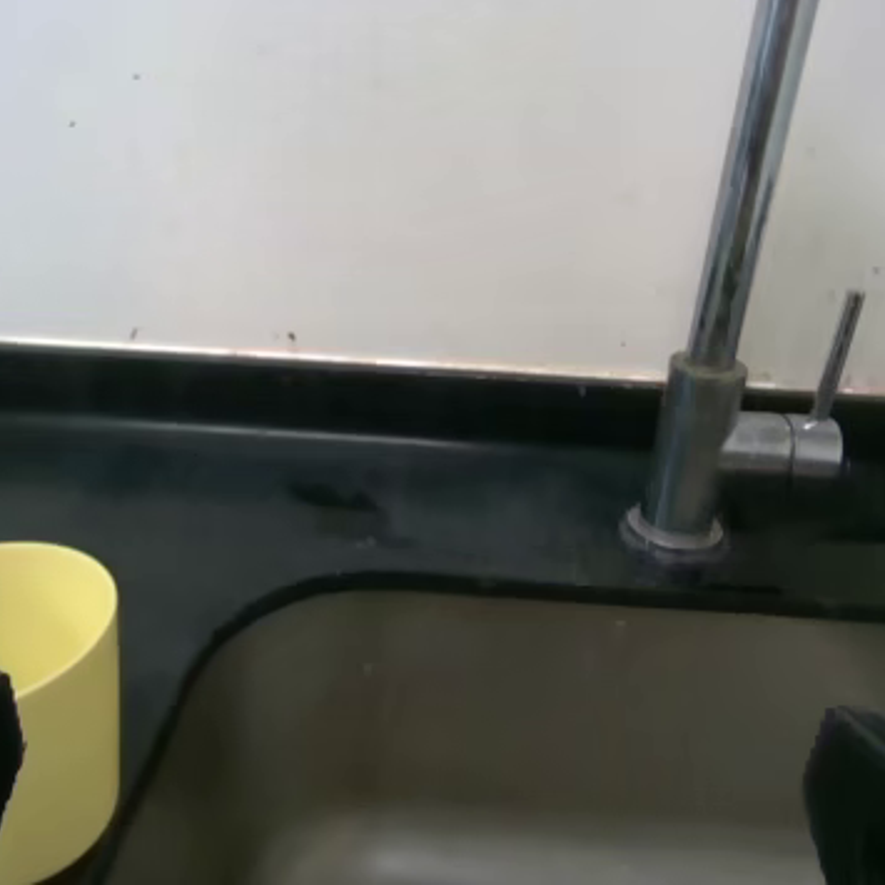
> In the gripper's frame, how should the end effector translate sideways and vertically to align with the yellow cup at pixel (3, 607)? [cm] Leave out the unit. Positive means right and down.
(-13.8, +9.8)
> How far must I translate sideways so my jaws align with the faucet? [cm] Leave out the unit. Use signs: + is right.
+14.0
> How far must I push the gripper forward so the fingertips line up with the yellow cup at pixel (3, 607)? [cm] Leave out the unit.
13.9
